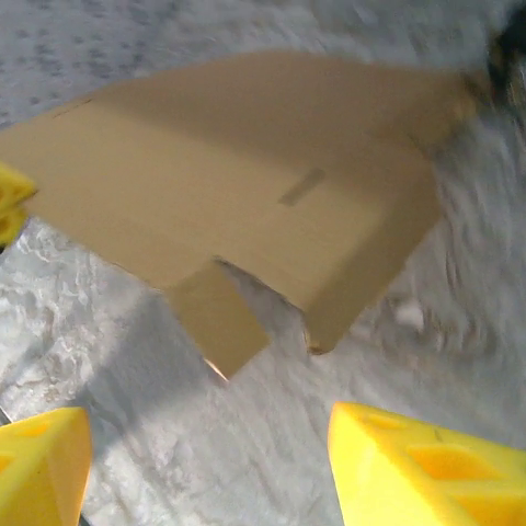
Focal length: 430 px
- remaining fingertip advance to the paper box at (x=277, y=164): 18.1 centimeters
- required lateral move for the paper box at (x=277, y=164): right
